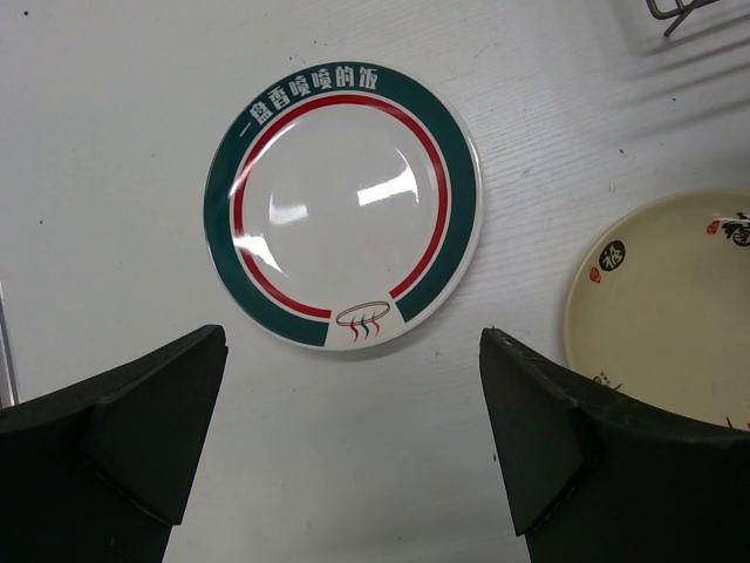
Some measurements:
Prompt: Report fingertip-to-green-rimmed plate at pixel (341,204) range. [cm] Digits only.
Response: 16.4

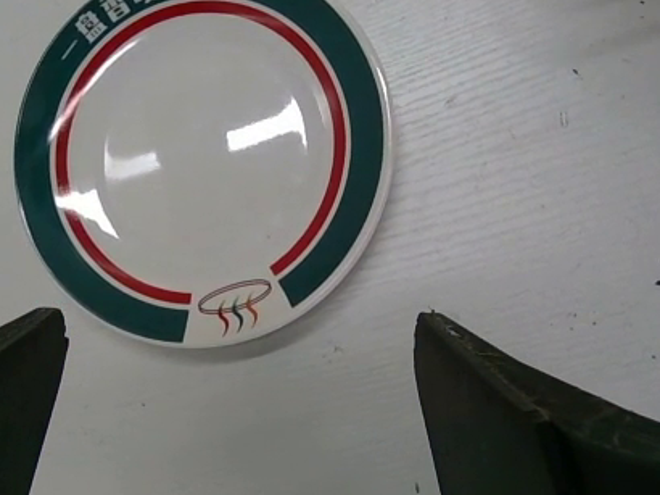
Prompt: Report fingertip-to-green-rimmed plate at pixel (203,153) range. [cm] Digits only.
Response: 16.5

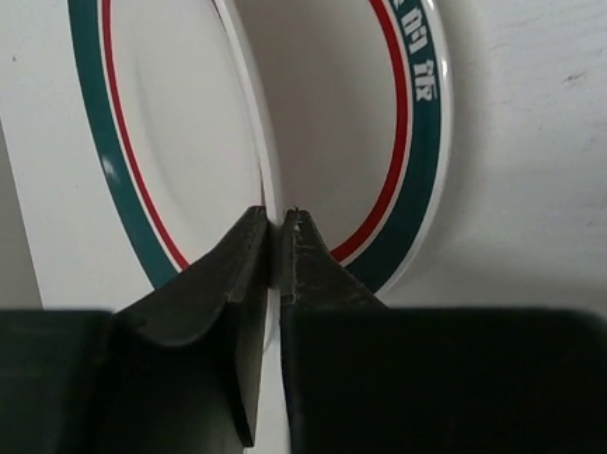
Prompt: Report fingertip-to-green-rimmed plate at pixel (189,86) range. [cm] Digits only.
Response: 9.0

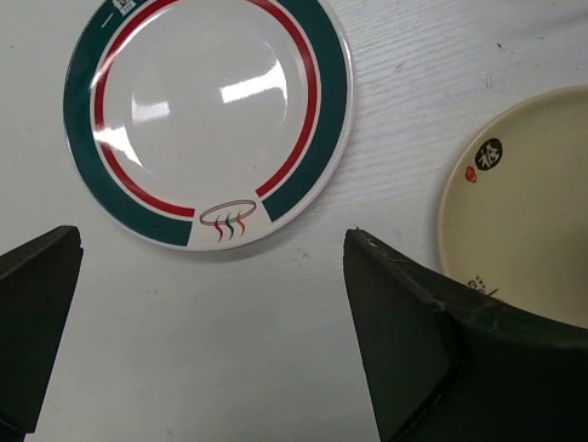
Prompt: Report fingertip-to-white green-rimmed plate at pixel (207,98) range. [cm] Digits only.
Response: 16.2

